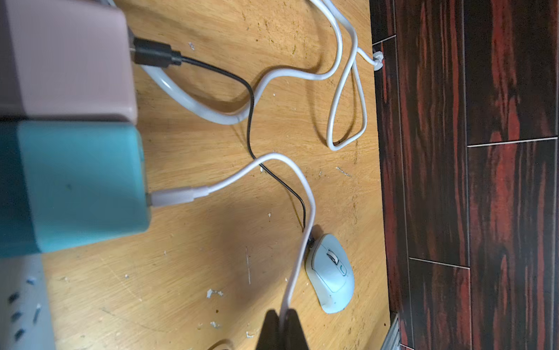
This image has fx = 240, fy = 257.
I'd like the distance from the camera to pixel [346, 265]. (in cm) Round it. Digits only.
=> 30
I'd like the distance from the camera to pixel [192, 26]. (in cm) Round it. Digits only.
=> 18
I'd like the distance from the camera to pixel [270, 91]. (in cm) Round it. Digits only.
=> 24
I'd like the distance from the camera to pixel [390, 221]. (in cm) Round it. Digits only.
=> 55
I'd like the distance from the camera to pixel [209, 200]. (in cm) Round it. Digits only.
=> 18
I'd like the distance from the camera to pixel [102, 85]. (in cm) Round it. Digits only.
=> 9
